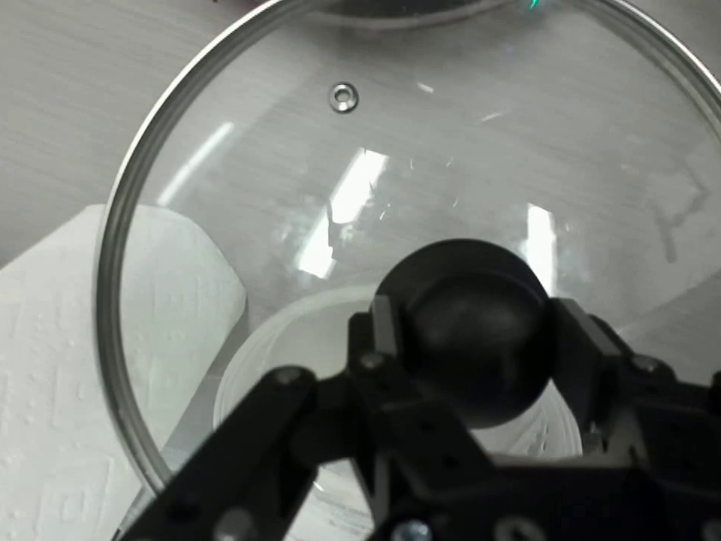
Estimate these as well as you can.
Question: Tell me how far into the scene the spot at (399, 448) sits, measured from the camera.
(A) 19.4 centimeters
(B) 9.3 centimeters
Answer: B

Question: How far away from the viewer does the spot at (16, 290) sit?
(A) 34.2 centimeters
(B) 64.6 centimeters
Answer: A

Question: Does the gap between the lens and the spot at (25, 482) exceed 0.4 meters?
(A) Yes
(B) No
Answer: B

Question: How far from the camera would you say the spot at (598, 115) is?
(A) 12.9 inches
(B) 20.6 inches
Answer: A

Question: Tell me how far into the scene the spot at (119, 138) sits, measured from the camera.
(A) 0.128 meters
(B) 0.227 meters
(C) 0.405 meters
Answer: C

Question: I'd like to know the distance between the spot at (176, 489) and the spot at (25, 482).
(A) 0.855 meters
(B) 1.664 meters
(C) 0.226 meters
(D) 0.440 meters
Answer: C

